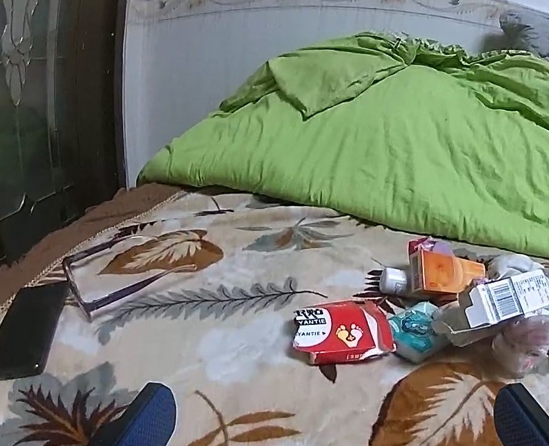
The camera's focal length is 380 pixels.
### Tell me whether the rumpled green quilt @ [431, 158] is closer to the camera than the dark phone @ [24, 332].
no

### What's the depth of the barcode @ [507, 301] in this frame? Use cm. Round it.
The depth is 25 cm.

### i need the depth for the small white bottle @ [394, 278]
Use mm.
Maybe 402 mm.

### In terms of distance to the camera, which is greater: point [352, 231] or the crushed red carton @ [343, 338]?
My answer is point [352, 231].

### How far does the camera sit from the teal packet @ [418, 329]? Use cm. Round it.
Estimated at 32 cm.

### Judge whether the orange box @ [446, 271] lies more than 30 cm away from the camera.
yes

